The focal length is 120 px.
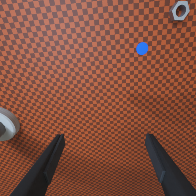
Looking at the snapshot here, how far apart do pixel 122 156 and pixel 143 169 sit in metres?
0.093

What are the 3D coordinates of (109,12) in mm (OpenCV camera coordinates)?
(20, -148, 213)

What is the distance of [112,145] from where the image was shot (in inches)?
13.64

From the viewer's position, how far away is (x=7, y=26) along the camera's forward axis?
0.236m

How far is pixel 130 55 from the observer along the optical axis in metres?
0.241

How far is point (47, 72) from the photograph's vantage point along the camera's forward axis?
0.267 meters

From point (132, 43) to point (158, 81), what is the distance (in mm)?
98

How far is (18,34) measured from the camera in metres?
0.241

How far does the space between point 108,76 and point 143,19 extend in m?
0.119

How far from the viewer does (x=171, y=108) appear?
0.286 meters

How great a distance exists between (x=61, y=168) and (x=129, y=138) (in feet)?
0.780

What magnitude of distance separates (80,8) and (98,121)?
237mm

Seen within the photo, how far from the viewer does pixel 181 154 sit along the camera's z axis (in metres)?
0.350

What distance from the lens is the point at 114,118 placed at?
308 mm

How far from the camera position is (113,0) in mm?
206

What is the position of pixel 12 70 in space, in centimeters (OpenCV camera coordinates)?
(-17.3, -5.7, 27.0)

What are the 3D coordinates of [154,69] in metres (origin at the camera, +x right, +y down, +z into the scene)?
(0.119, -0.059, 0.249)
